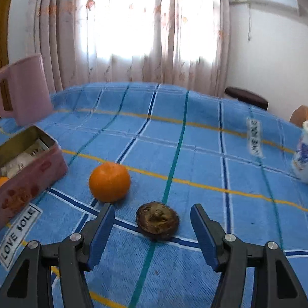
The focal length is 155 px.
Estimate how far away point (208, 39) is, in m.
1.340
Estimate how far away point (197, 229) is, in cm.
9.7
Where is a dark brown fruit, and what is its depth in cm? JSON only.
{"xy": [157, 221], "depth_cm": 13.1}
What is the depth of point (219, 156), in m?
0.233
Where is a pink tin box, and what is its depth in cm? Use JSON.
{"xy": [24, 186], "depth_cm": 14.6}
